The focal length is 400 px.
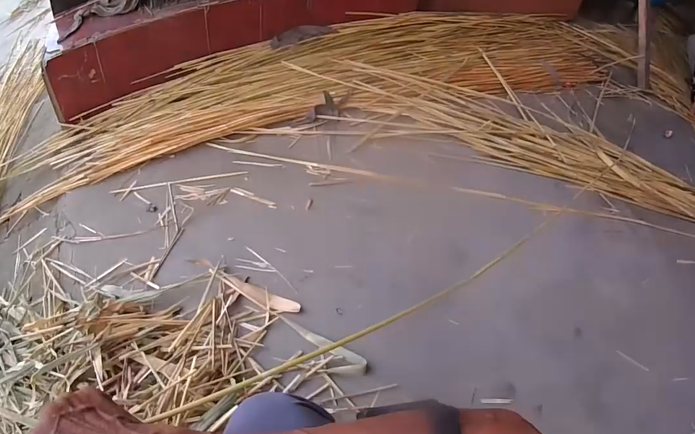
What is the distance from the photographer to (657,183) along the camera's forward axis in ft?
3.34

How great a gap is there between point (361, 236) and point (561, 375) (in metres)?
0.57

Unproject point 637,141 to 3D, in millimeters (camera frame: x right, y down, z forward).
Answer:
(1087, -279, 1196)

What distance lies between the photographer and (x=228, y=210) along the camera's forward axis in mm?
963

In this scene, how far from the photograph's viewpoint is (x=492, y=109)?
1191 millimetres

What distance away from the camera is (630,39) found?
5.517 ft

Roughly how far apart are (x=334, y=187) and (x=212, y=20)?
2.212ft

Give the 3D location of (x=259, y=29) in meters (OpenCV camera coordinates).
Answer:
(-0.314, -0.610, 1.202)

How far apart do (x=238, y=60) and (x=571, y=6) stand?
1636 mm

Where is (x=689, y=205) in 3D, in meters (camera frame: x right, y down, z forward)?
(1.130, -0.019, 0.966)

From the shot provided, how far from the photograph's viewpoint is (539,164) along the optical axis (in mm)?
1105

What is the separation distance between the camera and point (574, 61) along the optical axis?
1394mm

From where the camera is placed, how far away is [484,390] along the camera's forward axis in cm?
74.1

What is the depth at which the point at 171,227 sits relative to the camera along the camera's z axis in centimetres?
91.9

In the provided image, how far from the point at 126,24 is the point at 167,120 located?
0.35 meters

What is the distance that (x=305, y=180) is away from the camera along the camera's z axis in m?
1.04

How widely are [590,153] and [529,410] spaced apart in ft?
2.67
